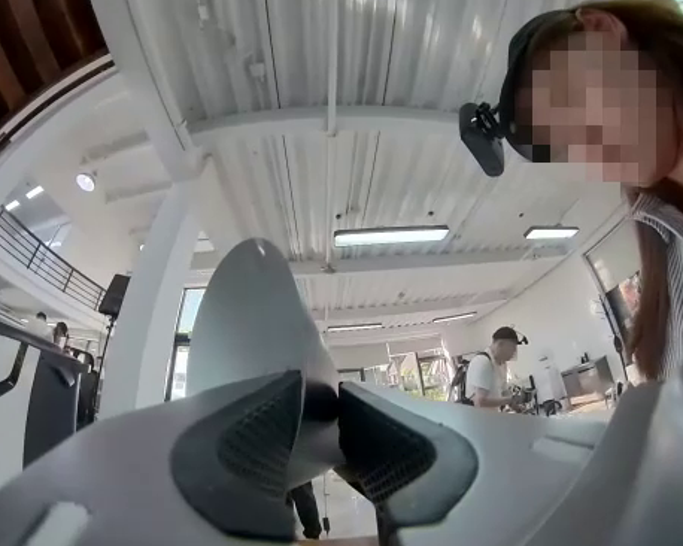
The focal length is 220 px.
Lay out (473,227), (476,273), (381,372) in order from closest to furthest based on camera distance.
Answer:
(473,227)
(476,273)
(381,372)

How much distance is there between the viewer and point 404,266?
125.29 inches

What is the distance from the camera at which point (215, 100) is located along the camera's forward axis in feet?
3.86

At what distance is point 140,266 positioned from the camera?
0.99 m

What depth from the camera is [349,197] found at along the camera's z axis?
7.229 ft

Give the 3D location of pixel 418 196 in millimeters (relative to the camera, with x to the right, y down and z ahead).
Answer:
(820, -806, 2277)

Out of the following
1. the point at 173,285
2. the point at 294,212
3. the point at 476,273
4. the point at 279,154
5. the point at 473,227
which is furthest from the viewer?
the point at 476,273

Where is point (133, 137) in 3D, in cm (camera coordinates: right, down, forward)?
(-376.6, -250.9, 274.2)

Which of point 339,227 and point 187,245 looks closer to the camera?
point 187,245

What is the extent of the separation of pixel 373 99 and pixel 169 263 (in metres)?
1.72

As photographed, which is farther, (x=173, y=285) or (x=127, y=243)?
(x=127, y=243)

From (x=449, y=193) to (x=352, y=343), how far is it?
4353 millimetres

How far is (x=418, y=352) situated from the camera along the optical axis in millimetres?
5459

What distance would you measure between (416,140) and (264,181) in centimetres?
137.5

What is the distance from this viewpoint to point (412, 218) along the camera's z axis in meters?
2.57

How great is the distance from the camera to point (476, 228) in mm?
2869

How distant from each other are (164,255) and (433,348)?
5948 mm

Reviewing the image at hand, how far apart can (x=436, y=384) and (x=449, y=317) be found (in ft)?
5.61

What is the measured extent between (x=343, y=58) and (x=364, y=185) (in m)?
1.13

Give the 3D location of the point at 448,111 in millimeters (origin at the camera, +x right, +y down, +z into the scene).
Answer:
(860, -1251, 1469)

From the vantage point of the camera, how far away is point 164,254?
104.1 cm

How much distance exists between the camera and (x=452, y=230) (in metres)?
2.84
